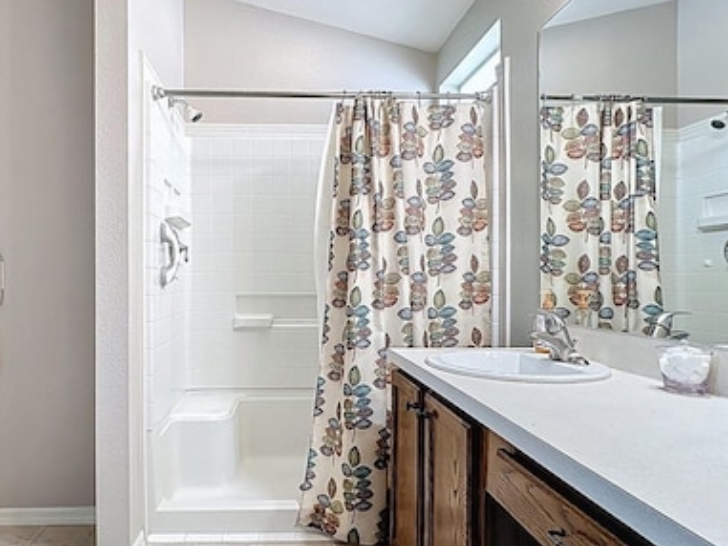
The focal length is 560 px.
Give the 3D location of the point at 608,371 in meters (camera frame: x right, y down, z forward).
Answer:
(0.63, 0.26, 1.58)

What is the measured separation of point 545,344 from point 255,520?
131 cm

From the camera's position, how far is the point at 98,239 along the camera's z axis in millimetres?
1898

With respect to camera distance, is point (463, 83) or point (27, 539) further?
point (463, 83)

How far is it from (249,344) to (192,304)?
391mm

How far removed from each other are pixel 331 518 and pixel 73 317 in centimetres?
136

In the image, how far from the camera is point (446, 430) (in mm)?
1460

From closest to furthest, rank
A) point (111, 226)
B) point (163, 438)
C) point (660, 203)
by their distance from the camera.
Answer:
point (660, 203), point (111, 226), point (163, 438)

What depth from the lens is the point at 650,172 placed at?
159 centimetres

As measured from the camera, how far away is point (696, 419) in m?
1.14

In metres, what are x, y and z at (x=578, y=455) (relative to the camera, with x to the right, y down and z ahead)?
(0.31, 0.27, 0.89)

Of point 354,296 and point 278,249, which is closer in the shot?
point 354,296

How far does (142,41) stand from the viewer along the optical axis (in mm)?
2144

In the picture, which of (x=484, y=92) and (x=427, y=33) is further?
(x=427, y=33)

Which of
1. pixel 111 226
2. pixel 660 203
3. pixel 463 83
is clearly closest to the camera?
pixel 660 203

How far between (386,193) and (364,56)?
4.35ft

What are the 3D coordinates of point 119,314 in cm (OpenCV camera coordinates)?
(-88, 15, 192)

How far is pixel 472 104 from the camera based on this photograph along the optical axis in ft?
7.75

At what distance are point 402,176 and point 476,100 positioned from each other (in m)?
0.46

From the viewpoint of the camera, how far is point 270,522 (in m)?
2.23

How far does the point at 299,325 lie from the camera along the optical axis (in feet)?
10.3

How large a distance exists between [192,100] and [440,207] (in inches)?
63.0

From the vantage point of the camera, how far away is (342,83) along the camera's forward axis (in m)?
3.19
